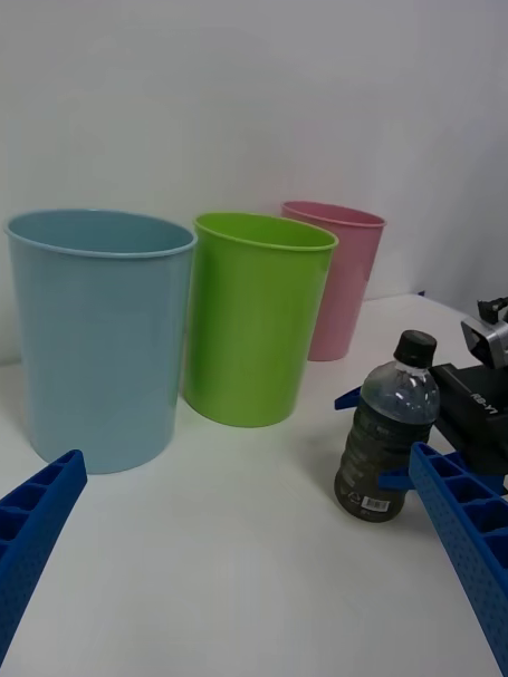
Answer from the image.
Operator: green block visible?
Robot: nope
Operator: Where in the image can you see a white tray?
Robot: white tray not visible
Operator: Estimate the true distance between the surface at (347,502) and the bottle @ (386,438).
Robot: 8.6 cm
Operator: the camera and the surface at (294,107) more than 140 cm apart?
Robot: nope
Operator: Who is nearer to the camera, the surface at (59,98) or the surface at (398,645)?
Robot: the surface at (398,645)
